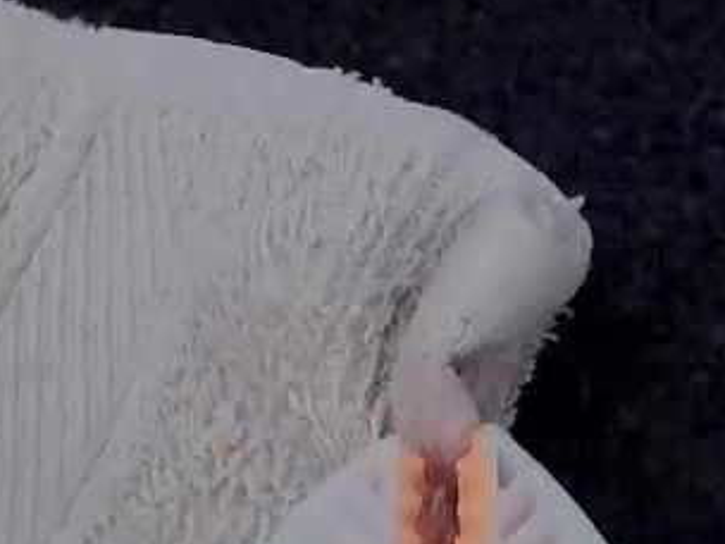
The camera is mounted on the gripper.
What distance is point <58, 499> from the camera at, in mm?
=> 104 millimeters
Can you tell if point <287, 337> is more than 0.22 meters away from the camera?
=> No
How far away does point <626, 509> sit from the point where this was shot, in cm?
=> 11.5 centimeters
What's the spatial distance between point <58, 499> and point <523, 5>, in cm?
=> 7.1 centimeters
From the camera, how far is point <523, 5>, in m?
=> 0.137 meters
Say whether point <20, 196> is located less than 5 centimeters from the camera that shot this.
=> No
